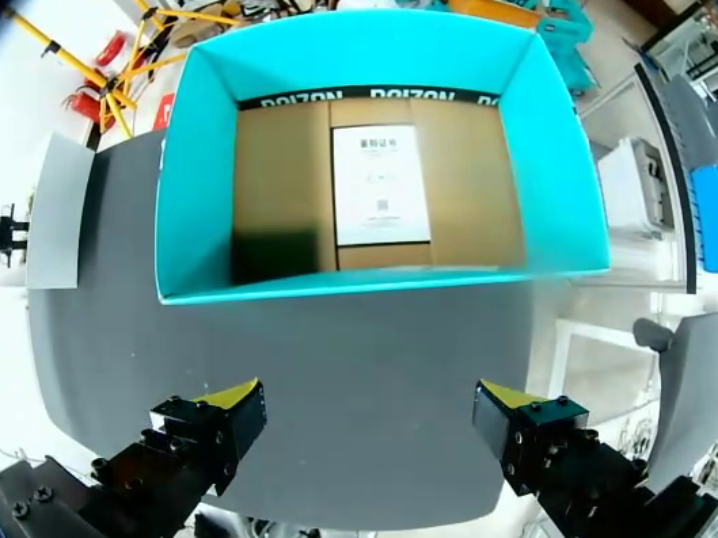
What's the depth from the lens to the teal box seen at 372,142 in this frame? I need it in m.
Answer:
From where the picture was taken, the teal box seen at 372,142 is about 0.357 m away.
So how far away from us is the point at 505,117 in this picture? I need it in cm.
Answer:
Looking through the camera, the point at 505,117 is about 33.3 cm away.
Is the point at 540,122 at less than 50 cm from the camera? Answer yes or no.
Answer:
yes
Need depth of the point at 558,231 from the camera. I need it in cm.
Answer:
The point at 558,231 has a depth from the camera of 25.8 cm.
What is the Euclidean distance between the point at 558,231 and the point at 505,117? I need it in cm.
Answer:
Between the point at 558,231 and the point at 505,117, the distance is 19.4 cm.
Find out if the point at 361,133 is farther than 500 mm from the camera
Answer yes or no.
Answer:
no
